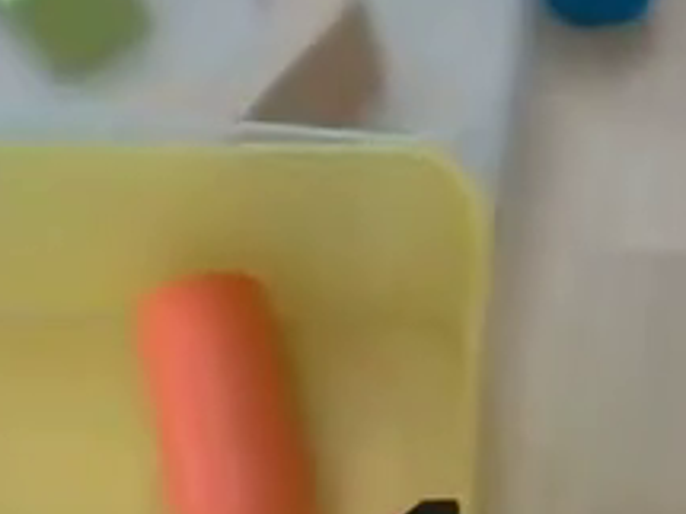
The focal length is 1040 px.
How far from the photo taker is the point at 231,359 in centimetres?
22.5

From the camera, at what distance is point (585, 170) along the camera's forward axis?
0.261 meters

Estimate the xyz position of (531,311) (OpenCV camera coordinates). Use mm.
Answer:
(46, 13, 248)

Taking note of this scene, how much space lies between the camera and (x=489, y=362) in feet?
0.801

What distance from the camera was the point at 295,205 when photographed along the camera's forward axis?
0.215 metres

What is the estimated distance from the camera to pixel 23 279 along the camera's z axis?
25.7 centimetres

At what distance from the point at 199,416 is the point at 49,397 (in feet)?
0.191

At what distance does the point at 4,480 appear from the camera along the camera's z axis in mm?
254

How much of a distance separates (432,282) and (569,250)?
41 millimetres

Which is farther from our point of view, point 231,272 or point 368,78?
point 368,78

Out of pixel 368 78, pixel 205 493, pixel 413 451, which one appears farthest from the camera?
pixel 368 78

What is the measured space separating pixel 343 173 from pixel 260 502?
0.223 feet

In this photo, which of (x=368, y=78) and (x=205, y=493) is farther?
(x=368, y=78)

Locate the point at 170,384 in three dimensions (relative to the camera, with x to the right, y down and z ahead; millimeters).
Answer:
(-36, 28, 225)

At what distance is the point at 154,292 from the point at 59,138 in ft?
0.136

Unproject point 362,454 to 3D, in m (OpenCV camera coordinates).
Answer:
(0.005, 0.046, 0.240)

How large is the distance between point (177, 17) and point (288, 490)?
14.8cm

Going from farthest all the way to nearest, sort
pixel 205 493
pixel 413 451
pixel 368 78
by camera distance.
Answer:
pixel 368 78
pixel 413 451
pixel 205 493

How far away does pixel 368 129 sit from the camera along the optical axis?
27.8cm

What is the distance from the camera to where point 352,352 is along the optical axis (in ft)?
0.822

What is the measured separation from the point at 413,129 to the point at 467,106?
0.015 meters

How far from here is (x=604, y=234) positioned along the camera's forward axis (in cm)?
25.2
